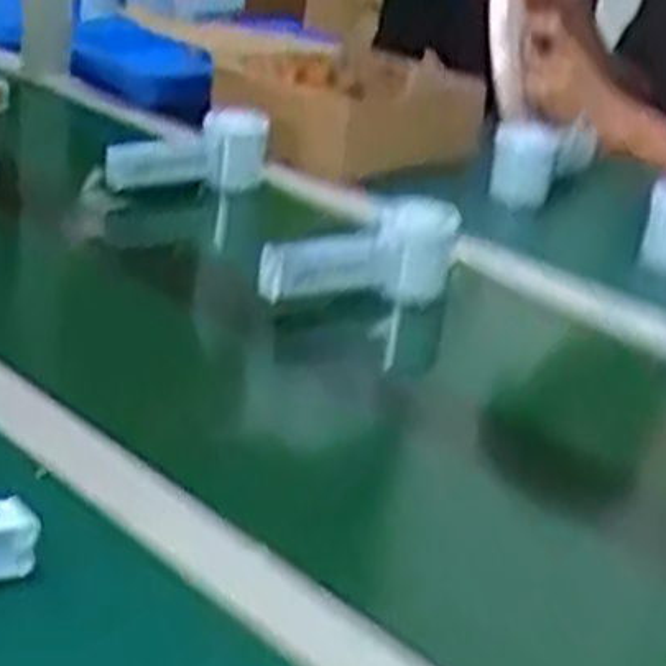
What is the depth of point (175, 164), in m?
1.110
